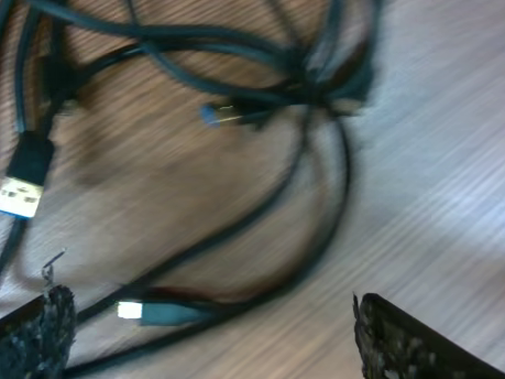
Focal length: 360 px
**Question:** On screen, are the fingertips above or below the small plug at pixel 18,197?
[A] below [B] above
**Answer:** A

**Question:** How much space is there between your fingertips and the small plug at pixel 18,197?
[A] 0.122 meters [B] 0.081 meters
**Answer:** B

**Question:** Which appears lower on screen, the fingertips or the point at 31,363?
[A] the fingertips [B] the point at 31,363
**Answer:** B

